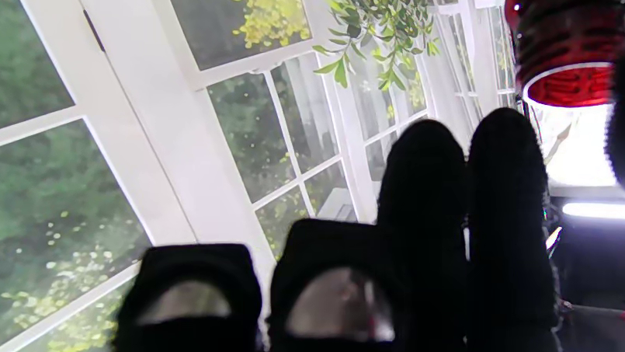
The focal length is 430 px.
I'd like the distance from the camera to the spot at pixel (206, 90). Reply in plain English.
Estimated at 21.0 in.
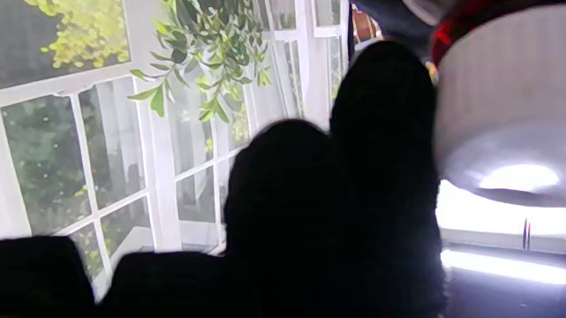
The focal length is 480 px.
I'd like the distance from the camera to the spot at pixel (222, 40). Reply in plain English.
Estimated at 32.8 in.
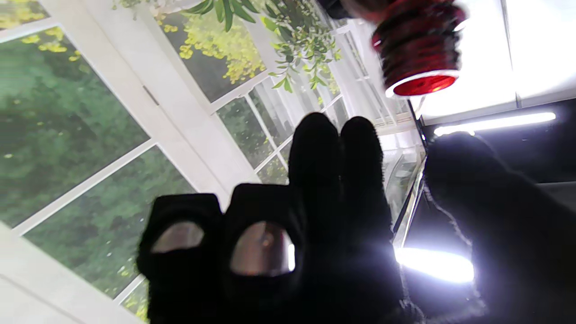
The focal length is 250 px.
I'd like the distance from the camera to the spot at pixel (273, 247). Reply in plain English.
Estimated at 2.7 in.
